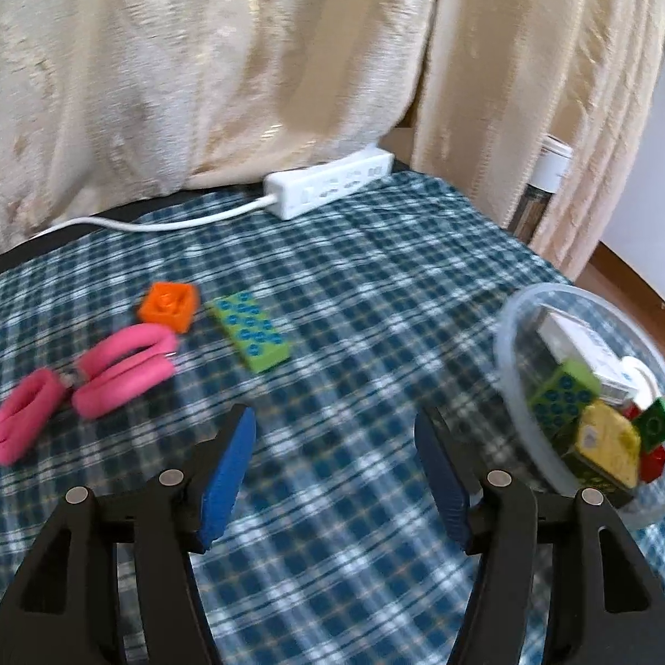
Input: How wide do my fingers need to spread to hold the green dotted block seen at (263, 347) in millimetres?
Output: 29 millimeters
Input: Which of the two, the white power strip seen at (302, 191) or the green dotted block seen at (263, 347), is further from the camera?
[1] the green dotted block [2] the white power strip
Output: 2
